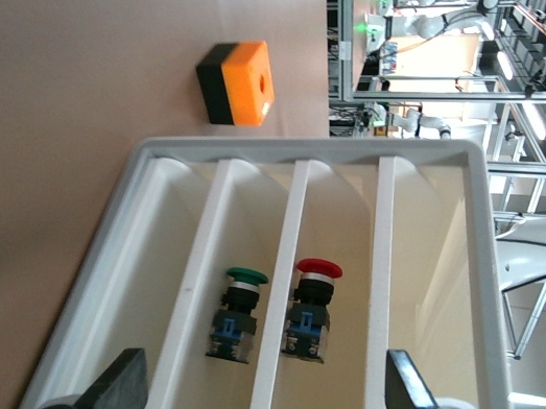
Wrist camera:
Given the green-capped button at pixel <240, 314> and the surface at <186, 235>, return the one closer to the camera.

The green-capped button at pixel <240, 314>.

Does the camera see the surface at <139, 93> at a greater distance than the surface at <76, 374>?

Yes.

What distance is the surface at <21, 350> from the camera at? Round it.

26 centimetres.

camera distance: the surface at <175, 140> less than the surface at <228, 26>?

Yes.

The surface at <153, 401> is how far from the camera? Round it.

25 centimetres.

